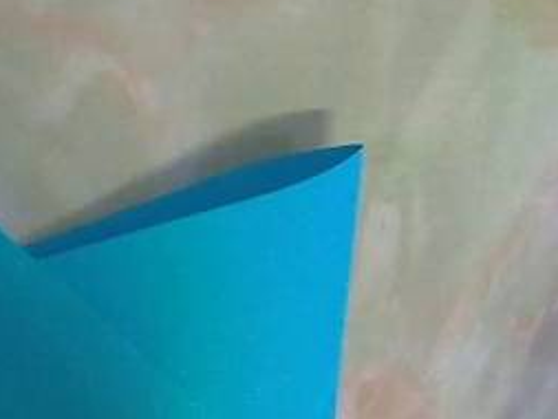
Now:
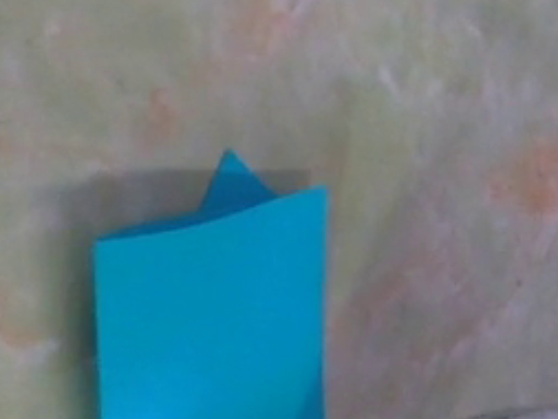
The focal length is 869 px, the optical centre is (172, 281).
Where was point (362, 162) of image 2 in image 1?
[529, 26]
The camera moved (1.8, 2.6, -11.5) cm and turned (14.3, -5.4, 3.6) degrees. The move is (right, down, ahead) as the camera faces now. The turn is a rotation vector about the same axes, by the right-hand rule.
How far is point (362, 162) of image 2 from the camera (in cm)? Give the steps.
Same point in image 1: (529, 26)
Lens distortion: small
Corrected for the turn = (529, 26) rotated by (-14.3, 5.4, -3.6) degrees = (600, 220)
Parallax in x = 600 - 362 = 238 px
Pixels from centre = 600 - 172 = 428 px
Depth = (focal length * move right - pixels from centre * move ahead) / parallax = (869 * 1.8 - 428 * (-11.5)) / 238 = (1564.2 - (-4922)) / 238 = 6486.2 / 238 = 27.3 cm
